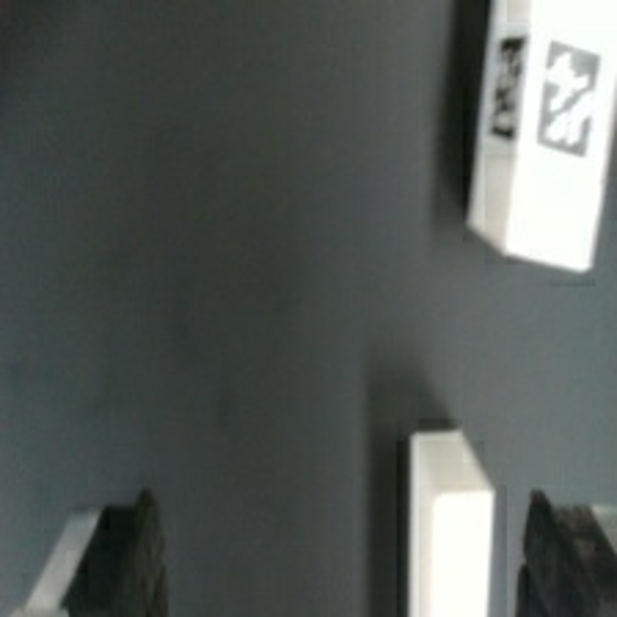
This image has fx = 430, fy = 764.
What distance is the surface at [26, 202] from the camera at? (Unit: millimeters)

approximately 163 mm

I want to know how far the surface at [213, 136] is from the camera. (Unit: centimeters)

approximately 16.4 cm

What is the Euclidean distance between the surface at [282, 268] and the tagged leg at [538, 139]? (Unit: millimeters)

approximately 95 mm

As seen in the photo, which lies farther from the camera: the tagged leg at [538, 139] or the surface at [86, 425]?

the surface at [86, 425]

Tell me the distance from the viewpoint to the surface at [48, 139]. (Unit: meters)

approximately 0.160 m

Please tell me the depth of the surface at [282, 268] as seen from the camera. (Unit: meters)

approximately 0.174 m

